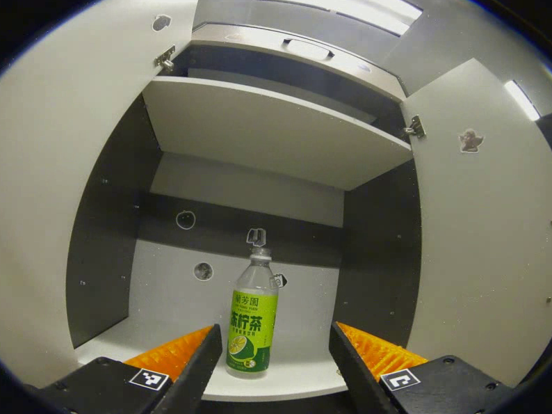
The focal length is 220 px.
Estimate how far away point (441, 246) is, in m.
0.263
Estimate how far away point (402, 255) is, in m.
0.342
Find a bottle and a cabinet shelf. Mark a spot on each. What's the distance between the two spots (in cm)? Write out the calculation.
Bottle: pixel (251, 322), depth ≈ 25.2 cm
Cabinet shelf: pixel (292, 385), depth ≈ 23.6 cm
Difference in the image plane ≈ 12.6 cm
Depth difference = 25.2 − 23.6 = 1.6 cm
Straight-line distance = √(difference in the image plane² + depth difference²) = √(12.6² + 1.6²) = 12.7 cm
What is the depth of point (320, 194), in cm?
54.5
